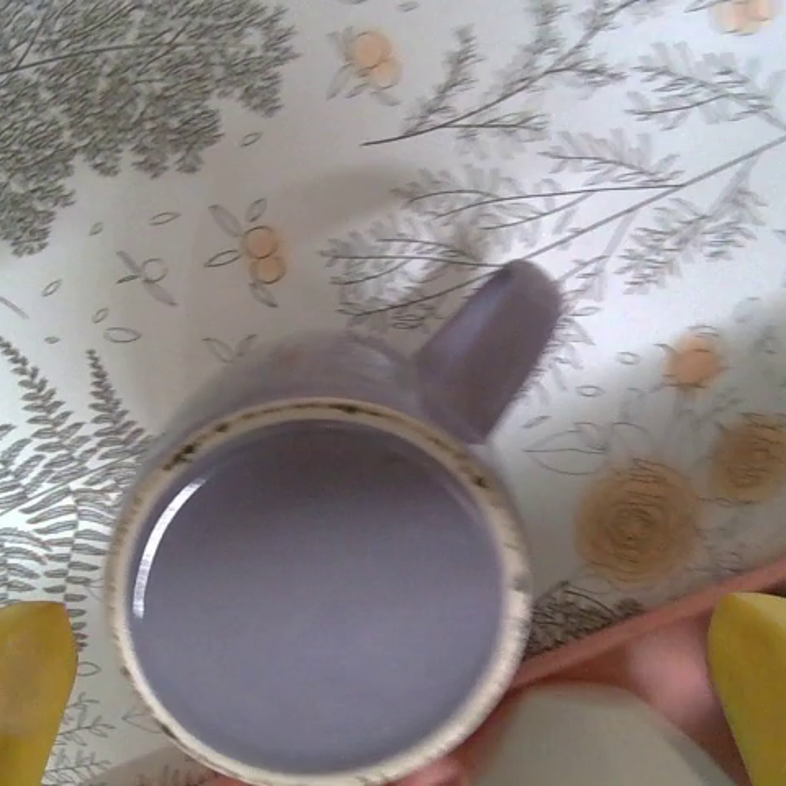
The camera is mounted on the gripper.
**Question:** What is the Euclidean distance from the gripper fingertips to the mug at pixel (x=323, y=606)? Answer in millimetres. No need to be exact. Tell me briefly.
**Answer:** 18 millimeters.

